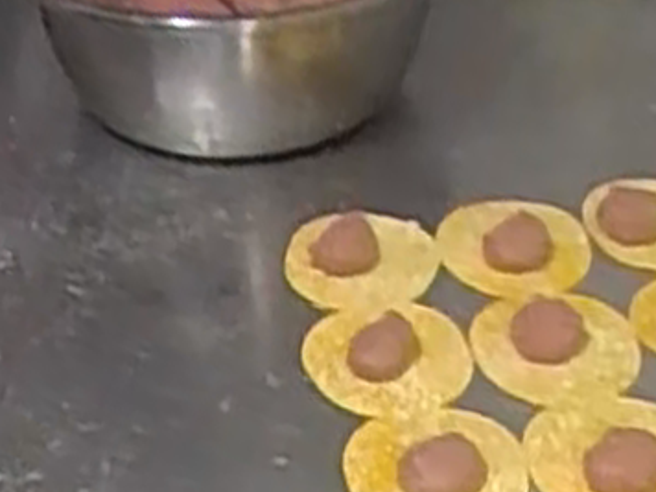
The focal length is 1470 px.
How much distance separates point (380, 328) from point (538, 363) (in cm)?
8.1

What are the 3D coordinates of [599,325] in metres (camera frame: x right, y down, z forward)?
(0.138, 0.040, 0.761)

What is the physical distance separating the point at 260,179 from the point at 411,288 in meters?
0.135

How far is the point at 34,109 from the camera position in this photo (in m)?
0.934

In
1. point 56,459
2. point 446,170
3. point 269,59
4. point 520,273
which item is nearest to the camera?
point 56,459

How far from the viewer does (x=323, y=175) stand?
2.851 ft

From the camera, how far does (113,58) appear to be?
0.884 metres

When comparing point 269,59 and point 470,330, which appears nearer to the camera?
point 470,330

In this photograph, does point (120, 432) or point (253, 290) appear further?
point (253, 290)

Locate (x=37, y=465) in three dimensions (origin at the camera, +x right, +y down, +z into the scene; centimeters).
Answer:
(-13.7, 10.4, 68.8)

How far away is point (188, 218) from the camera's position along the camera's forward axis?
2.811 ft

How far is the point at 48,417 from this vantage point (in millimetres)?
724

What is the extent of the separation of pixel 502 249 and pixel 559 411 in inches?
4.88

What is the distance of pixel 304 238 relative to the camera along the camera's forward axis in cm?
80.6

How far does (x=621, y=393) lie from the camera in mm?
729

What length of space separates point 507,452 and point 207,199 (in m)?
0.265

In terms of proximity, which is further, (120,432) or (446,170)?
(446,170)

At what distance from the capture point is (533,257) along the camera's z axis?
803 mm

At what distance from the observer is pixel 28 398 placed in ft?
2.387

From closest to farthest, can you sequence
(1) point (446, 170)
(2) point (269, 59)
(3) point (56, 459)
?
(3) point (56, 459) < (2) point (269, 59) < (1) point (446, 170)

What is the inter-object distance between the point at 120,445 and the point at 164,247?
6.39 inches

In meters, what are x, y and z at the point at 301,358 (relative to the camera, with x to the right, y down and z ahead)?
(-0.014, 0.057, 0.750)

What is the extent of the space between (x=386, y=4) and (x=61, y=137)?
225 millimetres
